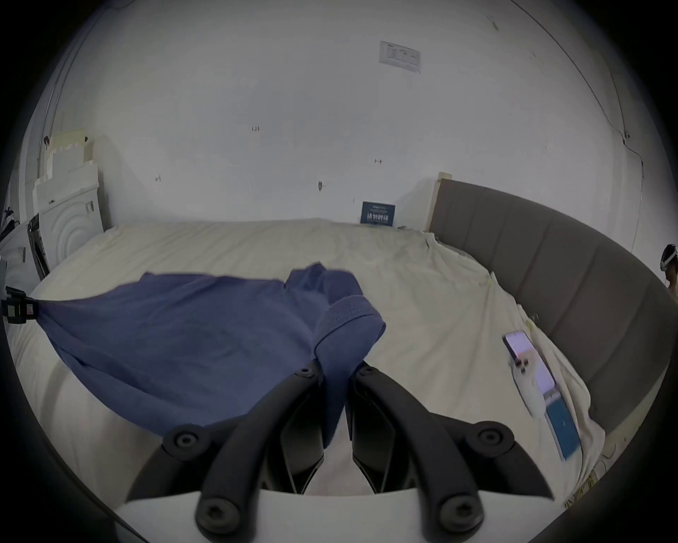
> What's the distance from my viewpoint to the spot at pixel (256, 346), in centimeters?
27.3 cm
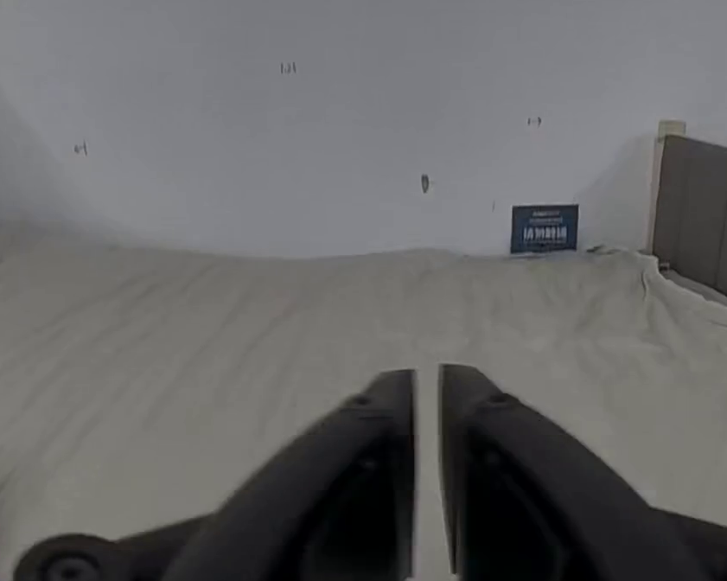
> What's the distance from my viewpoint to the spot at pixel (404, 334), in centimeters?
84.3 cm
